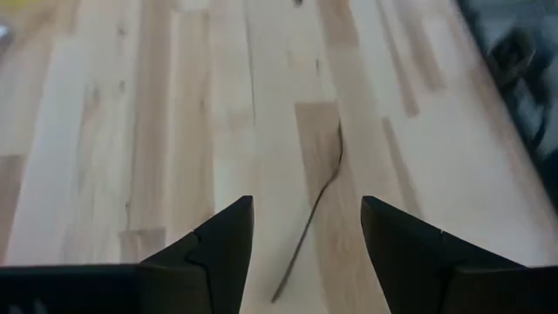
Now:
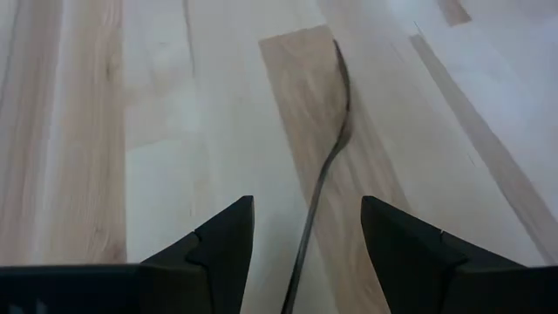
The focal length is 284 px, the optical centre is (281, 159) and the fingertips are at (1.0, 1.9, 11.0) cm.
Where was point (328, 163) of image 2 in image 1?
[324, 188]
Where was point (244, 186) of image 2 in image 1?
[278, 194]
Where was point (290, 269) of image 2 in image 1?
[291, 255]
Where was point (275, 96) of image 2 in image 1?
[300, 142]
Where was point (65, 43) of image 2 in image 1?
[174, 80]
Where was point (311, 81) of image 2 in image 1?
[322, 137]
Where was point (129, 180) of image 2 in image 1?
[216, 178]
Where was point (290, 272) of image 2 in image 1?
[291, 257]
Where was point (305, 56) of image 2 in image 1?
[320, 119]
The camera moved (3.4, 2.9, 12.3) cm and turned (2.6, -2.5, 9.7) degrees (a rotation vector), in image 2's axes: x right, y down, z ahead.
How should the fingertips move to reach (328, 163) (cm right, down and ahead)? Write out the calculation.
Same point in image 1: (324, 188)
Lens distortion: small
Corrected for the turn = (324, 188) rotated by (-2.6, 2.5, -9.7) degrees = (342, 192)
Shift in y = 192 - 163 = 29 px
Pixels from centre = 192 - 159 = 33 px
Depth = (focal length * move down - pixels from centre * move ahead) / shift = (284 * 2.9 - 33 * 12.3) / 29 = (823.6 - 405.9) / 29 = 417.7 / 29 = 14.4 cm
Right of the camera = (x - centre x) * depth / focal length = (328 - 281) * 14.4 / 284 = 2.4 cm
Down from the camera = (y - centre y) * depth / focal length = (163 - 159) * 14.4 / 284 = 0.2 cm
From the fingertips = (right, down, depth) - fingertips = (2.4, 0.2, 14.4) - (1.0, 1.9, 11.0) = (1.4, -1.7, 3.4) cm
Between the fingers? no
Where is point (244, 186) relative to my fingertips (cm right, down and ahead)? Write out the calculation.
Same point in image 1: (278, 194)
Lens distortion: small
Corrected for the turn = (278, 194) rotated by (-2.6, 2.5, -9.7) degrees = (297, 206)
Shift in x = 297 - 244 = 53 px
Pixels from centre = 297 - 281 = 16 px
Depth = (focal length * move right - pixels from centre * move ahead) / shift = (284 * 3.4 - 16 * 12.3) / 53 = (965.6 - 196.8) / 53 = 768.8 / 53 = 14.5 cm
Right of the camera = (x - centre x) * depth / focal length = (244 - 281) * 14.5 / 284 = -1.9 cm
Down from the camera = (y - centre y) * depth / focal length = (186 - 159) * 14.5 / 284 = 1.4 cm
From the fingertips = (right, down, depth) - fingertips = (-1.9, 1.4, 14.5) - (1.0, 1.9, 11.0) = (-2.9, -0.5, 3.5) cm
Between the fingers? no
